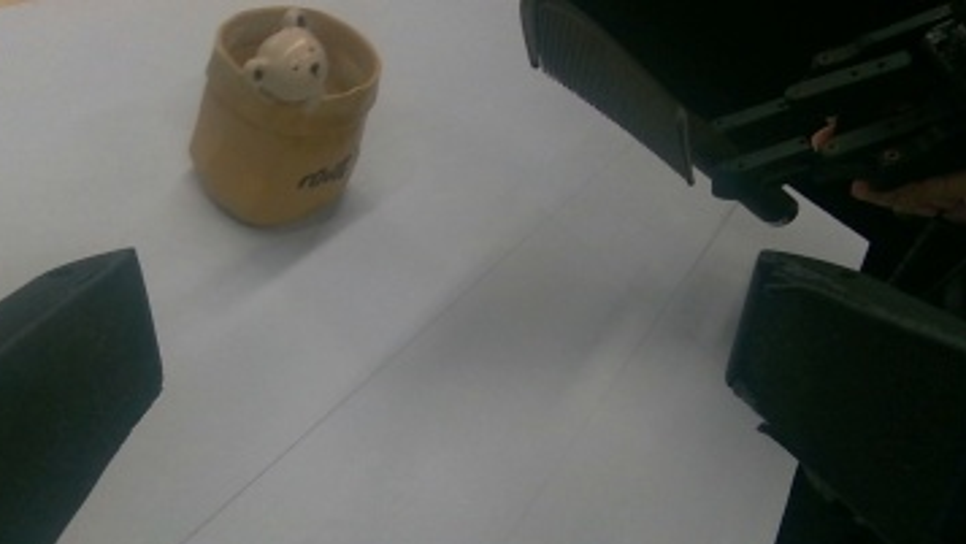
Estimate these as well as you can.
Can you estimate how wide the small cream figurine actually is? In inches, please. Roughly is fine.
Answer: Something like 1 inch.
